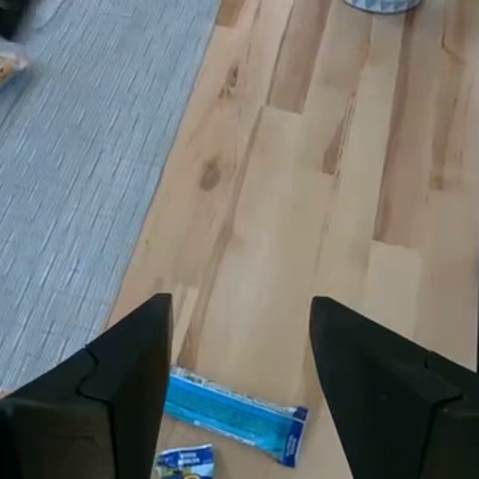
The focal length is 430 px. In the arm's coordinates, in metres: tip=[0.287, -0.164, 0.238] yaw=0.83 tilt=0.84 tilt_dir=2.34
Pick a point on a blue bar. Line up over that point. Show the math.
Blue bar: pixel (233, 415)
Going straight down, the gripper lands at: (203, 418)
Offset right in the image ≈ 0.021 m
Offset up in the image ≈ 0.002 m
Image right, in the arm's axes = (cos(yaw), sin(yaw)) = (cos(0.83), sin(0.83)) = (0.675, 0.738)
Image up, in the arm's axes = (-sin(yaw), cos(yaw)) = (-0.738, 0.675)
Move = offset right × image right + offset up × image up = 0.021 × (0.675, 0.738) + 0.002 × (-0.738, 0.675) = (0.013, 0.017) m
Target = tip + move = (0.287, -0.164) + (0.013, 0.017) = (0.300, -0.147) m
Distance to move = √(0.013² + 0.017²) = 0.021 m
Lined up before the move (within 0.02 m)? 0.021 ≥ 0.02, so no
